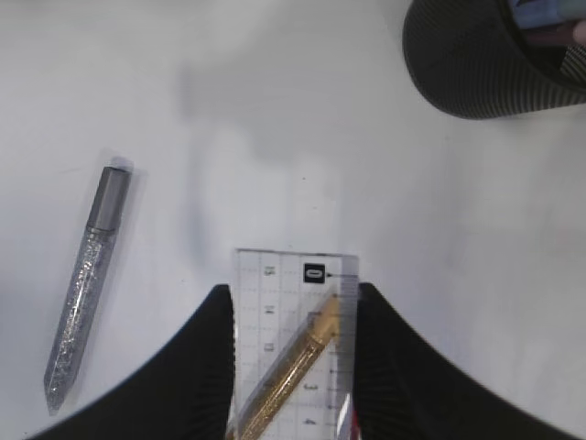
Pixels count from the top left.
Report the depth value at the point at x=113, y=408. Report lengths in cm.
6.7 cm

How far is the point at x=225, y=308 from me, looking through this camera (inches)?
4.0 in

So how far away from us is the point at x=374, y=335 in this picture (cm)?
9.0 cm

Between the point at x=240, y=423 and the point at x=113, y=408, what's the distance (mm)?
59 mm

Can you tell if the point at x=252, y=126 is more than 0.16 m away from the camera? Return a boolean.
true

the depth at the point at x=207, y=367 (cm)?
8.2 cm

